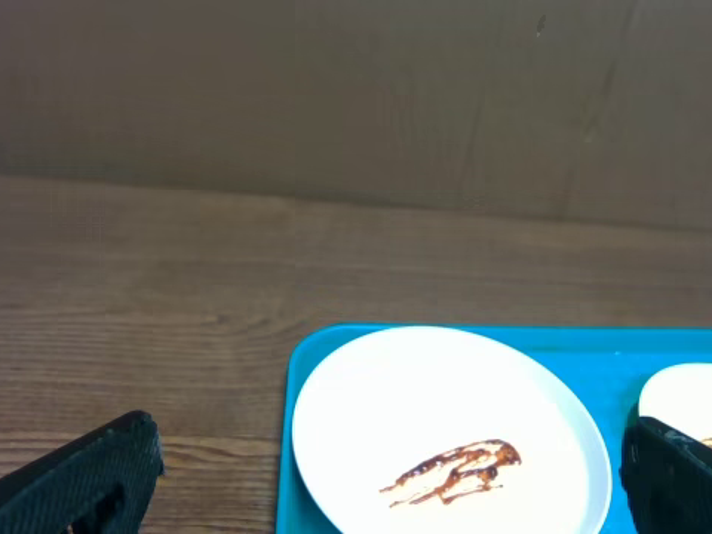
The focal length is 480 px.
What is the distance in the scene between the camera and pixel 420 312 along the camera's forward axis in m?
0.421

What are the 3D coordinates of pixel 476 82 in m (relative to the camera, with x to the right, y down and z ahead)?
(0.138, -0.210, 0.538)

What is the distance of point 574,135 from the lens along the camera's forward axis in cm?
56.9

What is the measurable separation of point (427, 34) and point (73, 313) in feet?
1.411

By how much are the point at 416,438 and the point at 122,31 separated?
510 millimetres

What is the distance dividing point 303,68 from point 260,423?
0.393 meters

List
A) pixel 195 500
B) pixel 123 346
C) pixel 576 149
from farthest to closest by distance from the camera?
pixel 576 149 → pixel 123 346 → pixel 195 500

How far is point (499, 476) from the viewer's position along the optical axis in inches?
10.71

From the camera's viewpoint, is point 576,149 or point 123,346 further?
point 576,149

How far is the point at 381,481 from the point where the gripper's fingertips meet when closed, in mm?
190

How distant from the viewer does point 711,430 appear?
31.3 cm

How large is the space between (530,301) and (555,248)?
5.37 inches

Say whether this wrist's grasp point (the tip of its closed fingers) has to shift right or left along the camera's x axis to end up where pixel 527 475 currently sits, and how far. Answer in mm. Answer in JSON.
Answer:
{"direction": "right", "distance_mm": 94}

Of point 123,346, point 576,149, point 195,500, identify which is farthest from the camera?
point 576,149

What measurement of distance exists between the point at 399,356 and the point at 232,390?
0.378ft

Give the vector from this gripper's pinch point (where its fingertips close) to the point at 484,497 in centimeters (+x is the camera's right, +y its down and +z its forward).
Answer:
(6.5, 9.3, 16.5)

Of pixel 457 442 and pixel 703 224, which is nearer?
pixel 457 442

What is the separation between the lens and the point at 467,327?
14.93 inches

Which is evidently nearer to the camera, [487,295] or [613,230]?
[487,295]

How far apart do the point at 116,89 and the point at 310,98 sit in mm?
217

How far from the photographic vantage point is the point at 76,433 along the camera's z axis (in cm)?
28.9

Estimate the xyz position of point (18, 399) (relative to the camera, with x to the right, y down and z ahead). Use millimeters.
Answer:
(-205, 81, 308)

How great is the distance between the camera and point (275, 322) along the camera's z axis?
1.289 ft

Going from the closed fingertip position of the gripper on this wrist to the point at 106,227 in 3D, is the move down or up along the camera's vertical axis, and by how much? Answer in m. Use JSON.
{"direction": "up", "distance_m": 0.074}

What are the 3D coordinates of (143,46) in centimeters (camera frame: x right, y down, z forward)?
(-22.7, -23.7, 53.3)

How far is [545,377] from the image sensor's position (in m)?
0.322

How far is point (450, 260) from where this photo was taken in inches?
19.95
